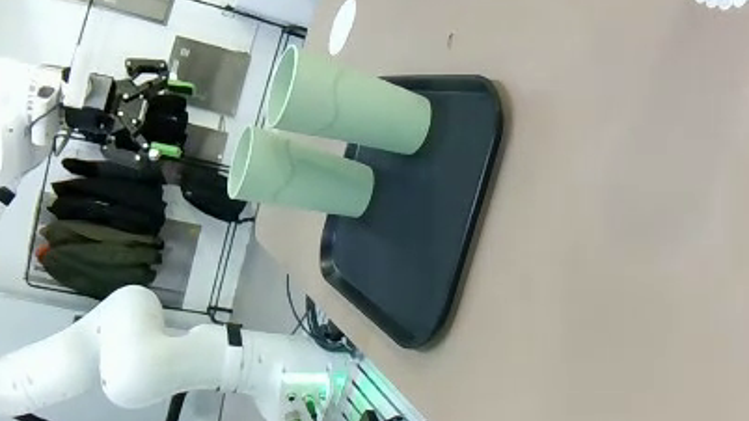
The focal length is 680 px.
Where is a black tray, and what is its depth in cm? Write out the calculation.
Position in the image: (395, 261)
Opposite edges: (373, 320), (444, 77)
Size in the image = √((444 - 373)² + (320 - 77)²) = 253 px
Actual size ≈ 26.3 cm
Distance from the camera = focal length × actual size / size in the image = 680 × 26.3 / 253 = 70.7 cm
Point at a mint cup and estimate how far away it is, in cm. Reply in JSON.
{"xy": [325, 99], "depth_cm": 63.3}
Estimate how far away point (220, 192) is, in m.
4.281
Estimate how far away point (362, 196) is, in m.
0.792
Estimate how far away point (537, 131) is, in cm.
53.3
